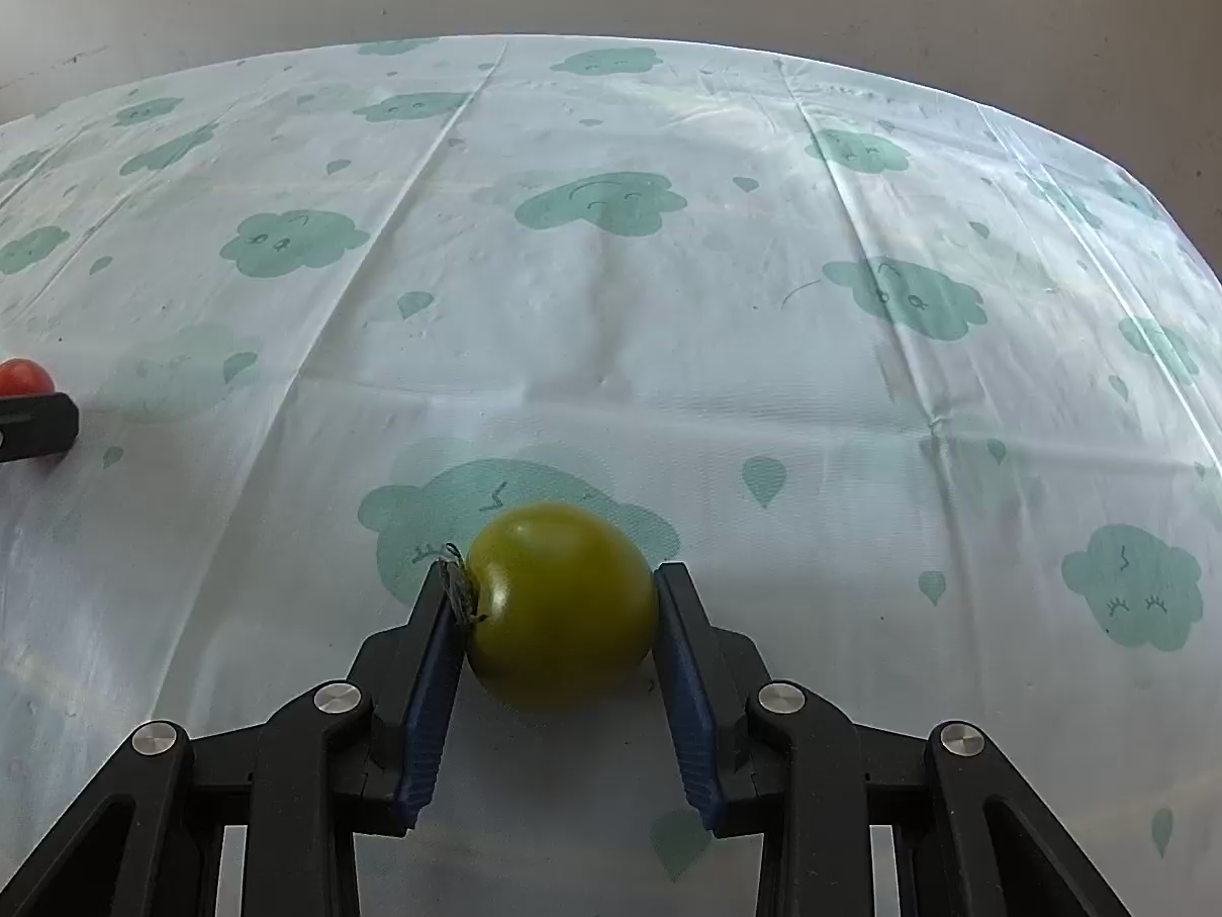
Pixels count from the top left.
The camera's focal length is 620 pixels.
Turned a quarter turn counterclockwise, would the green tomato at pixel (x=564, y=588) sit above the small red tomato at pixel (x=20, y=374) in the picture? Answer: Yes
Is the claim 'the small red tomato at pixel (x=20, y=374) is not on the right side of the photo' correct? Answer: Yes
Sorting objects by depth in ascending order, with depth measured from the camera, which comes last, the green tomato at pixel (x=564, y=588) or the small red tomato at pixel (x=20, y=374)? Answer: The small red tomato
